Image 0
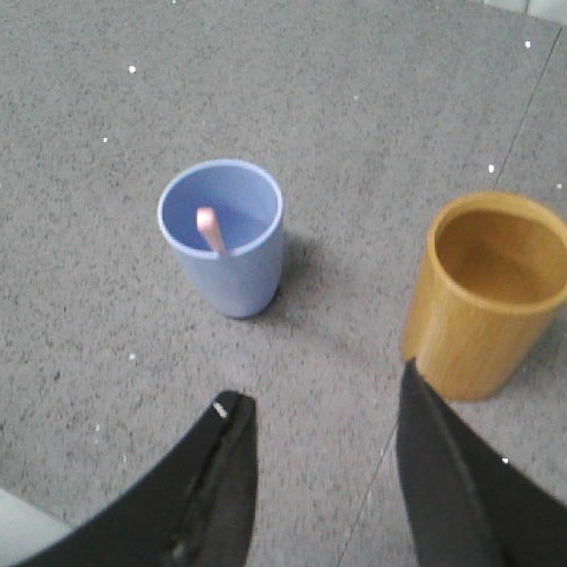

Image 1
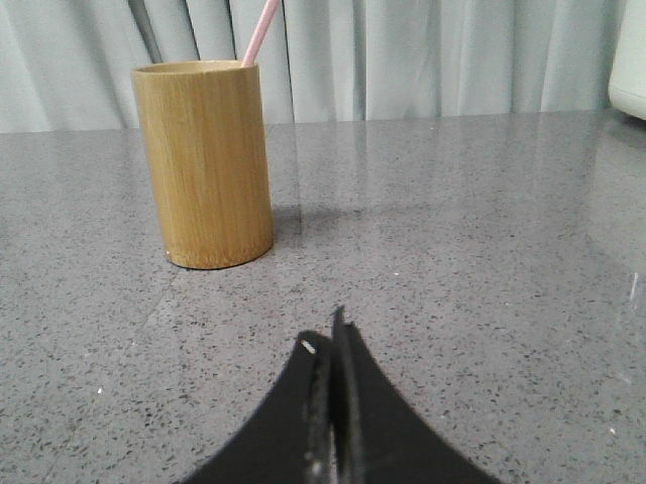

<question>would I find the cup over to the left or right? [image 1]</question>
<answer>left</answer>
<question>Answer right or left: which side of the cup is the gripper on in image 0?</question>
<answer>left</answer>
